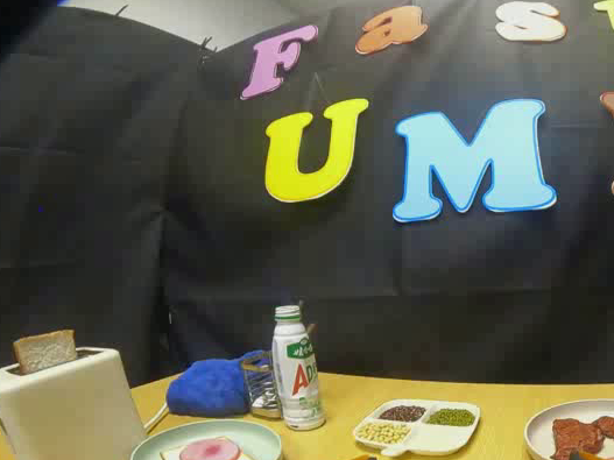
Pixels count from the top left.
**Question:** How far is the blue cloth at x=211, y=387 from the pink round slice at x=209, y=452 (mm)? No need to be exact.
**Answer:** 219 mm.

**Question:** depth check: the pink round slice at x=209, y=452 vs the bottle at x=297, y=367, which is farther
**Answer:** The bottle.

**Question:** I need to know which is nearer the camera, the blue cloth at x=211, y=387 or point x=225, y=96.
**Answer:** The blue cloth at x=211, y=387.

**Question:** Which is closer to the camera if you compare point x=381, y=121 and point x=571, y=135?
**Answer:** Point x=571, y=135.

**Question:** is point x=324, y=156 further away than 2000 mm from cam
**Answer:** Nope.

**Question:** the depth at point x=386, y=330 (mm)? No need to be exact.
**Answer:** 822 mm.

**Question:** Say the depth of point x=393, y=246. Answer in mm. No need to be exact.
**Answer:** 854 mm.

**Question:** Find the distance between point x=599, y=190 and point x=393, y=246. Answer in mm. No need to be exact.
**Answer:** 477 mm.

